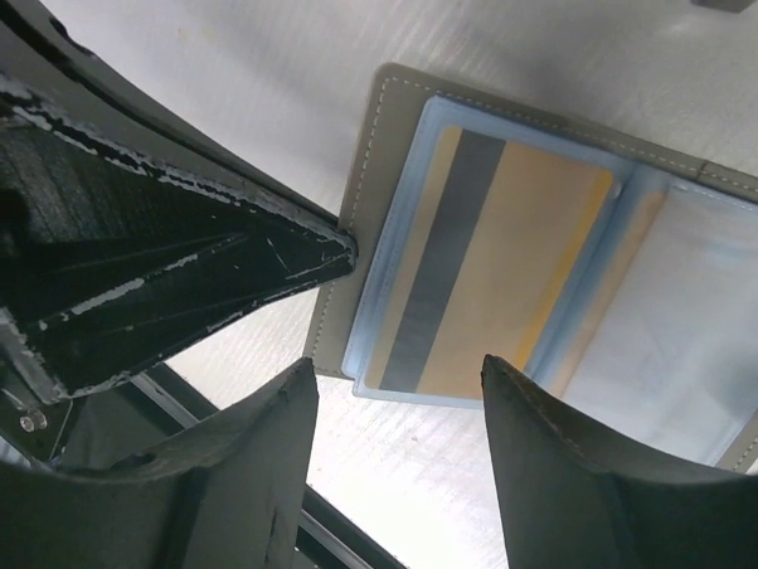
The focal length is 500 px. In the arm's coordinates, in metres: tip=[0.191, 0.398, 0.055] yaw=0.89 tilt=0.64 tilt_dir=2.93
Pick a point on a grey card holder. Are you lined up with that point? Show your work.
Grey card holder: at (401, 88)
Spot straight below the gripper: (417, 338)
Error right in the image ≈ -0.003 m
Error up in the image ≈ 0.078 m
Image right, in the arm's axes = (cos(yaw), sin(yaw)) = (cos(0.89), sin(0.89)) = (0.629, 0.777)
Image up, in the arm's axes = (-sin(yaw), cos(yaw)) = (-0.777, 0.629)
Move = error right · image right + error up · image up = -0.003 · (0.629, 0.777) + 0.078 · (-0.777, 0.629) = (-0.062, 0.047) m
New position = tip + move = (0.191, 0.398) + (-0.062, 0.047) = (0.129, 0.445) m
Length of the move = √((-0.062)² + 0.047²) = 0.078 m
Lined up (within 0.02 m)? 0.078 ≥ 0.02, so no
